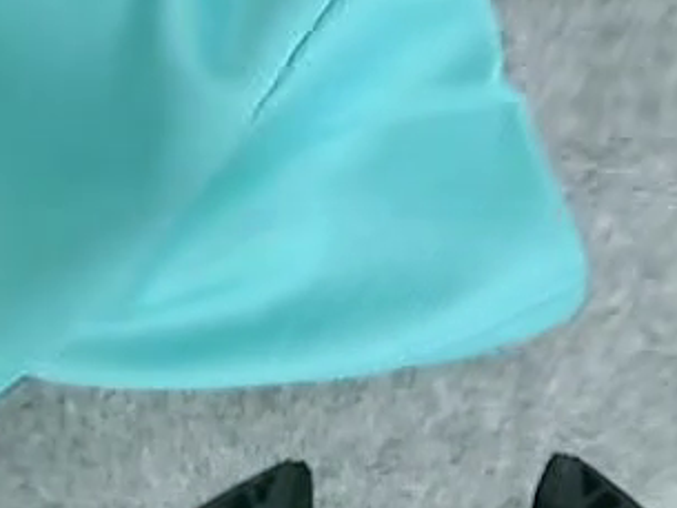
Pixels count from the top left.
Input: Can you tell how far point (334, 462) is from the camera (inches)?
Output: 8.6 inches
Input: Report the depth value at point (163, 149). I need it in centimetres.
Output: 19.7 centimetres
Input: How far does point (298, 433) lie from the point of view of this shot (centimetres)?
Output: 21.9 centimetres
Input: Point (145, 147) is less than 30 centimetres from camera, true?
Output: yes
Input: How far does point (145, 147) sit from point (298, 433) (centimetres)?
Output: 6.9 centimetres
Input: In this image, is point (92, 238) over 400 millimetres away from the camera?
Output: no
